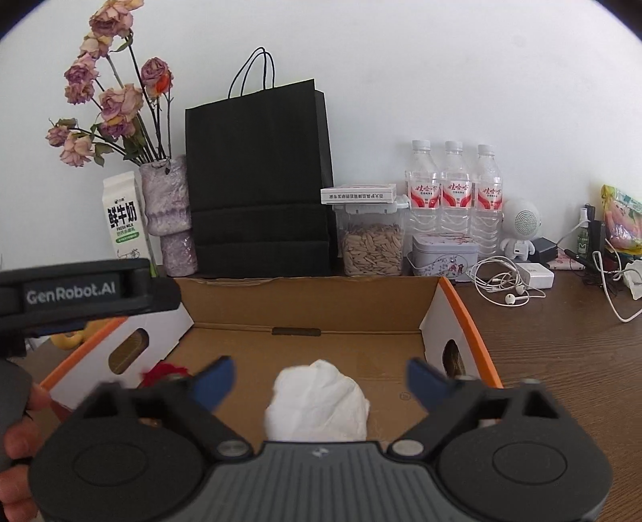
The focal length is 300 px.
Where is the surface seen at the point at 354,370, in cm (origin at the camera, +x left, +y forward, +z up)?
(-3.1, 28.2, -7.8)

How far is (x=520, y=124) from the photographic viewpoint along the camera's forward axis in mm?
425

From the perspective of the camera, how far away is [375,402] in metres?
0.240

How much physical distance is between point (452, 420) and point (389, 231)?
1.372ft

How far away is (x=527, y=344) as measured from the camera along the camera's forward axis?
0.281 m

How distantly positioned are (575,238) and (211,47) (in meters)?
0.894

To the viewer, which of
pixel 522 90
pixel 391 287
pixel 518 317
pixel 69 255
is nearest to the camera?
pixel 391 287

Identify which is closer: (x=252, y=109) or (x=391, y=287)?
(x=391, y=287)

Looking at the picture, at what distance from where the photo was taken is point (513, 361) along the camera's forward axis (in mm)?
260

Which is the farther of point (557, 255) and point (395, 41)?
point (557, 255)

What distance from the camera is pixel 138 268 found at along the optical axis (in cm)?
9.4

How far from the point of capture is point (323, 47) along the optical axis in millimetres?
434

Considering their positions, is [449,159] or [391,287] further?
[449,159]

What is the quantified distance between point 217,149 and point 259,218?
14.6 cm

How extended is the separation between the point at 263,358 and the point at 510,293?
1.201 ft

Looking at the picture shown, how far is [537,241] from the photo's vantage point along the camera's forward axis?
1.633ft

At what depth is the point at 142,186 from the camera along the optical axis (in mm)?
485

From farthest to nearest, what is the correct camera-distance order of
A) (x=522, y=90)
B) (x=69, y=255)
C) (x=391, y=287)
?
1. (x=69, y=255)
2. (x=522, y=90)
3. (x=391, y=287)

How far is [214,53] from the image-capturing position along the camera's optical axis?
45.9cm

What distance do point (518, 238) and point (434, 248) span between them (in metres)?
0.206

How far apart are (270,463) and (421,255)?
1.438 feet

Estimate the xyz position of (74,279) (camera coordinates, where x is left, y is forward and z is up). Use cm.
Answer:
(8.5, 7.6, 0.4)

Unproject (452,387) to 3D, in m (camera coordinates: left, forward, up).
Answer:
(-0.044, 0.090, -0.033)
